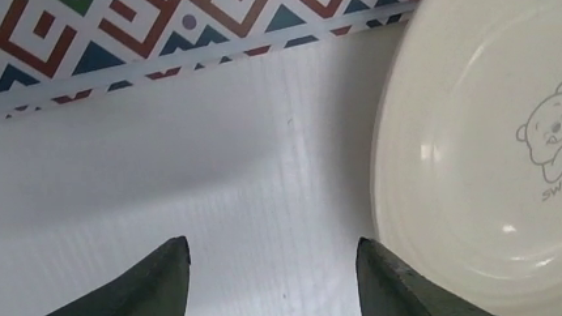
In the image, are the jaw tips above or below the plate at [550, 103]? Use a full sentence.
The jaw tips appear below the plate at [550, 103] in the image.
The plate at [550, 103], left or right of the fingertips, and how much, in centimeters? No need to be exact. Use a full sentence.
The arm's lateral step to align the jaws with the plate at [550, 103] is 12cm right.
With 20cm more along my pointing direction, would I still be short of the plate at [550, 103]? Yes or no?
No.
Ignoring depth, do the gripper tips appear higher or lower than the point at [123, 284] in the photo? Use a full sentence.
In the photo, the gripper tips appear higher than the point at [123, 284].
